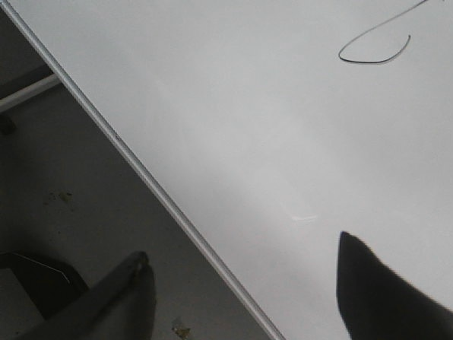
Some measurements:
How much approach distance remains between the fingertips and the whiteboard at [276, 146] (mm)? 260
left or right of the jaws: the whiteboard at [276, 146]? right
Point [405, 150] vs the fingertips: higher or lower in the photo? higher
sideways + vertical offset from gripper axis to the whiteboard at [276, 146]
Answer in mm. right 30; down 34
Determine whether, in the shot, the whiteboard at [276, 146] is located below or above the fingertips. above
